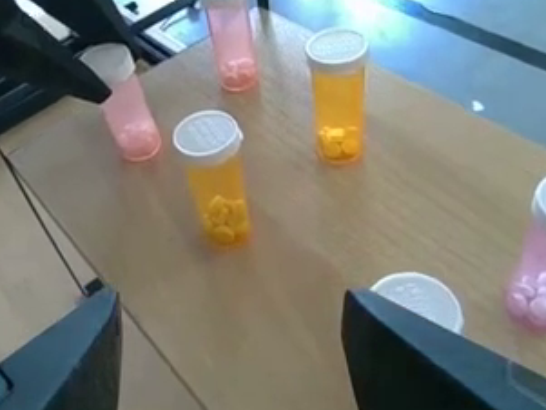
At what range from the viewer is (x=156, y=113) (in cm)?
33.8

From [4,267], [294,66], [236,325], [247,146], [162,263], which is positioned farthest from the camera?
[4,267]

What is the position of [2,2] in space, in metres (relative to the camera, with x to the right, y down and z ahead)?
(-0.114, -0.086, 0.236)

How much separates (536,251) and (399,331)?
0.138 meters

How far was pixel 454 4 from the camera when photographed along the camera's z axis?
208.2 cm

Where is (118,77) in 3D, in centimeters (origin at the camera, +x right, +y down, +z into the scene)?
(-7.5, -6.2, 27.7)

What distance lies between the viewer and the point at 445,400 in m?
0.077

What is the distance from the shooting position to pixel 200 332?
24.2 centimetres

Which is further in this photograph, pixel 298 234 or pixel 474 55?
pixel 474 55

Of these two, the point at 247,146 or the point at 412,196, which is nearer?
the point at 412,196

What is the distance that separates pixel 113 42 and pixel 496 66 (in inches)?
69.15

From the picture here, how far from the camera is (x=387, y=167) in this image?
29.5 centimetres

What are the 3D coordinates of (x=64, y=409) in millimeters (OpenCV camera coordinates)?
(-24, 24, 65)

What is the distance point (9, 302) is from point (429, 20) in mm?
1880

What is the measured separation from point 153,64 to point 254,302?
0.436 m

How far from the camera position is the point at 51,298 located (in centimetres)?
43.7

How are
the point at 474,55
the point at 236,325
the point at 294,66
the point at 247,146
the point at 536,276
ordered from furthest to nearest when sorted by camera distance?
the point at 474,55 > the point at 294,66 > the point at 247,146 > the point at 236,325 > the point at 536,276

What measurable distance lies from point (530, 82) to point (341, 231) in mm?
1710

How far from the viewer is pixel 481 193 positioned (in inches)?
11.02

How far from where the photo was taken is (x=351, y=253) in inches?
10.34

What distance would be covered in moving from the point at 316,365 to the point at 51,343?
0.542 feet

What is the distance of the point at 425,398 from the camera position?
8.1 centimetres

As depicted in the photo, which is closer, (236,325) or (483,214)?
(236,325)
